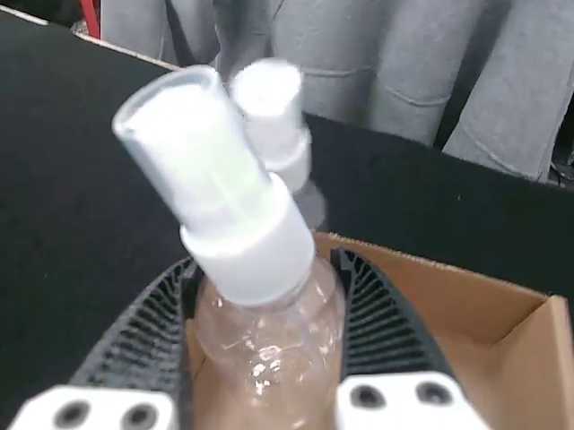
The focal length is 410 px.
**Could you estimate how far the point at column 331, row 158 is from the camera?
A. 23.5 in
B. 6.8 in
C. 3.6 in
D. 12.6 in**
D. 12.6 in

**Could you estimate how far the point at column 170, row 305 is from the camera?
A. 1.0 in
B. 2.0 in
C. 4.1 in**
C. 4.1 in

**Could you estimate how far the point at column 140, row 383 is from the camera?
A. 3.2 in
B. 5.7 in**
A. 3.2 in

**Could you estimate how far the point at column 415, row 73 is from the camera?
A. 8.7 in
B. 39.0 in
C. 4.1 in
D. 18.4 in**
D. 18.4 in

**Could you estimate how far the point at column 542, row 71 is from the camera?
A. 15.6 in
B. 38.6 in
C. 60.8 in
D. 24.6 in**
A. 15.6 in

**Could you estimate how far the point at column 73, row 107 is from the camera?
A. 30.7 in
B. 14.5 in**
B. 14.5 in

